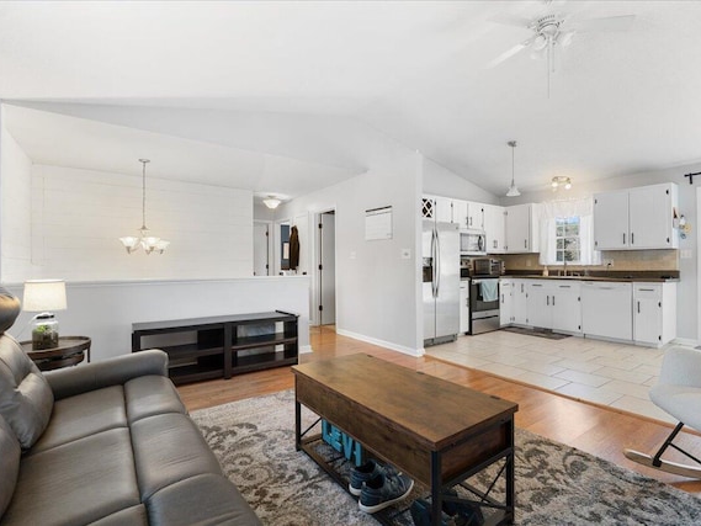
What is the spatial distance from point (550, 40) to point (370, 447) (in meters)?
2.91

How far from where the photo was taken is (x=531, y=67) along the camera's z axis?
11.2ft

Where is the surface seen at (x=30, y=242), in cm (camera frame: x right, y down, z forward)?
(-394, -26, 450)

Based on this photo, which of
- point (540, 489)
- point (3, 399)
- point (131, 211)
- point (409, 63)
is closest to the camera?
point (3, 399)

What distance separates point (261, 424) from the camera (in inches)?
101

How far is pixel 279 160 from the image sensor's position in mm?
4534

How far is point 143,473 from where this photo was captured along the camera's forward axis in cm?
120

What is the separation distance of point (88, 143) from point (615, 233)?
22.6ft

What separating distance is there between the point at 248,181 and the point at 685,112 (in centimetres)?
545

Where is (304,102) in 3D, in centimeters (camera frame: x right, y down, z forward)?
(-49, -175, 394)

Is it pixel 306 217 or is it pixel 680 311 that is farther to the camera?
pixel 306 217

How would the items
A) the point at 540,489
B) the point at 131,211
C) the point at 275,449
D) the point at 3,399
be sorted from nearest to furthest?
the point at 3,399, the point at 540,489, the point at 275,449, the point at 131,211

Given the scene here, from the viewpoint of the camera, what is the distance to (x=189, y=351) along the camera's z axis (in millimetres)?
3598

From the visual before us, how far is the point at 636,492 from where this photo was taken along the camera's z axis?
68.7 inches

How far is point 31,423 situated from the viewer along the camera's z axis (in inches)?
56.9

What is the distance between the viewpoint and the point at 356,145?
486cm

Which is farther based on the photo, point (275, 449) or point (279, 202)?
point (279, 202)

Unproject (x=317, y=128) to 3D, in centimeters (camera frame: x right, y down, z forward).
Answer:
(-41, -167, 449)

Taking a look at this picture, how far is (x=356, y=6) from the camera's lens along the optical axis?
238 centimetres

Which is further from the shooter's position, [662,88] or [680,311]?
[680,311]

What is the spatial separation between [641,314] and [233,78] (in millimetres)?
5640

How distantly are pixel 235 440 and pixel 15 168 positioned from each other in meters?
3.78

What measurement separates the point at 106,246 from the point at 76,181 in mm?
922
